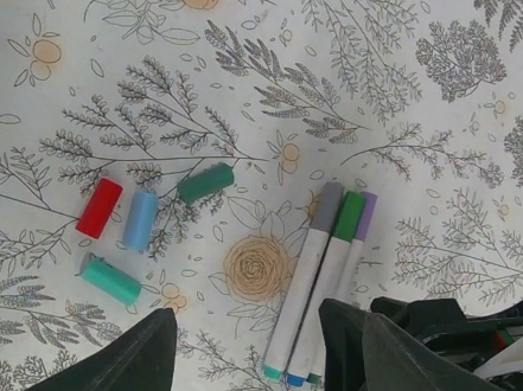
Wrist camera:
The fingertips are 147 mm off the table.
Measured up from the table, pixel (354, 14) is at 0 mm.
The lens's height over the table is 284 mm.
